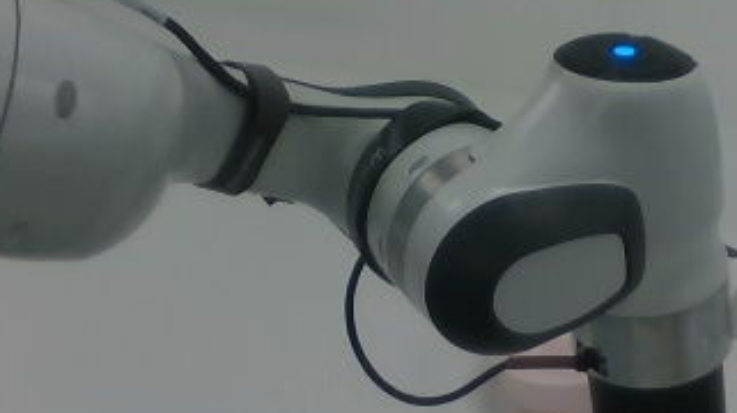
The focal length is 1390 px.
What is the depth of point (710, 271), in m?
0.71
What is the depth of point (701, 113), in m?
0.67
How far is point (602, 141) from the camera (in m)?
0.65
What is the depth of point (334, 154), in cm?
72.2
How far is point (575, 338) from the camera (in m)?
0.75
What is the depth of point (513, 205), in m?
0.64
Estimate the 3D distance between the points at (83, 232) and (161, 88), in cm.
6.5
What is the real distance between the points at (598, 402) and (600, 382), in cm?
1.5
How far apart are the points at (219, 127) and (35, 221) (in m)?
0.16
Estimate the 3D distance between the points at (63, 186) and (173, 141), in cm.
5.9
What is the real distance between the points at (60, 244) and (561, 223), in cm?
22.7
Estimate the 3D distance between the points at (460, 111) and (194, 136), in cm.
14.3
